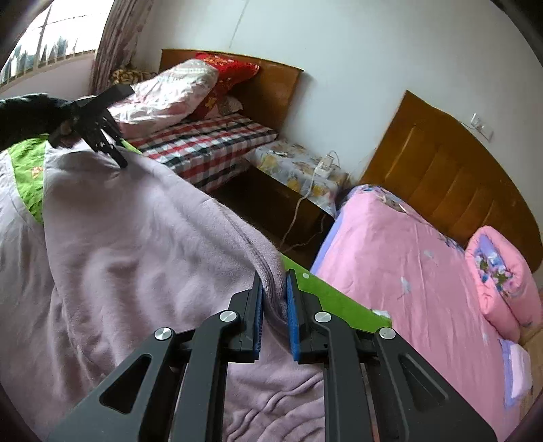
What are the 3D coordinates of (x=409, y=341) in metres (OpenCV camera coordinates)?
(0.324, 0.275, 0.359)

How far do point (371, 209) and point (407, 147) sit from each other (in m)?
0.507

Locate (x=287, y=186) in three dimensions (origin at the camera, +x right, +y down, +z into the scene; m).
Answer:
(0.075, -0.188, 1.038)

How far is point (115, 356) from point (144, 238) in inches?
5.34

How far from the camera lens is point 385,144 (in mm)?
983

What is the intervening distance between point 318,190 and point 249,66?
965 millimetres

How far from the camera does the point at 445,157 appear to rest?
80.5cm

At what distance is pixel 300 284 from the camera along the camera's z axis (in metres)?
0.286

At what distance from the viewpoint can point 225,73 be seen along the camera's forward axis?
102.6 centimetres

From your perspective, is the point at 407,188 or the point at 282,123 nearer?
the point at 407,188

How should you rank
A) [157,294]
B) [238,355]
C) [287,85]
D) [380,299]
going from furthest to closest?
[287,85], [380,299], [157,294], [238,355]

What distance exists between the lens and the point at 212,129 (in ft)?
3.468

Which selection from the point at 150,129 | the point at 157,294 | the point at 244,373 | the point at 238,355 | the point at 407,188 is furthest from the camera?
the point at 407,188

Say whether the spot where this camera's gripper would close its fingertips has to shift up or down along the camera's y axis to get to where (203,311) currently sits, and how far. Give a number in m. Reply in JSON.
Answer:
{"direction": "down", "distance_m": 0.038}

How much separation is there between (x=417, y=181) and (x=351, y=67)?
767 millimetres

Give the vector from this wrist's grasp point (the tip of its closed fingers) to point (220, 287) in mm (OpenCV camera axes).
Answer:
(-47, 19, 48)

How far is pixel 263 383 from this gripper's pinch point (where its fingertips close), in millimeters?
93

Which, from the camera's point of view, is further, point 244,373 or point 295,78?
point 295,78

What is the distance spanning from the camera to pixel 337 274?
51.2cm

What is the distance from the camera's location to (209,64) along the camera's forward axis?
40.40 inches

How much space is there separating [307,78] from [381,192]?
2.730 feet

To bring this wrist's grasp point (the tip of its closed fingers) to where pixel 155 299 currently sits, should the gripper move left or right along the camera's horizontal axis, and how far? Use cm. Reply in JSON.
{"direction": "left", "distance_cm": 10.9}

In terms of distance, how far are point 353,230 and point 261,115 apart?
105.4 centimetres

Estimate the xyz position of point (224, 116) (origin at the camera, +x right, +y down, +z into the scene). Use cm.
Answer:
(-30.5, -69.8, 121.3)

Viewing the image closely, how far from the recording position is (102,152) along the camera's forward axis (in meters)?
0.293

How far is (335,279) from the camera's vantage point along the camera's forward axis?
49.6 cm
